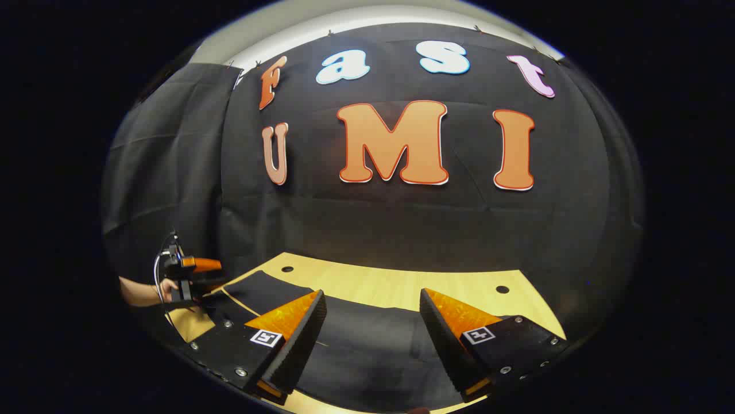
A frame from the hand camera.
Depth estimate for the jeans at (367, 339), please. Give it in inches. 13.0
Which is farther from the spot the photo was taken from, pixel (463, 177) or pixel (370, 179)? pixel (370, 179)
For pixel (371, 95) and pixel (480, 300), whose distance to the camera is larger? pixel (371, 95)
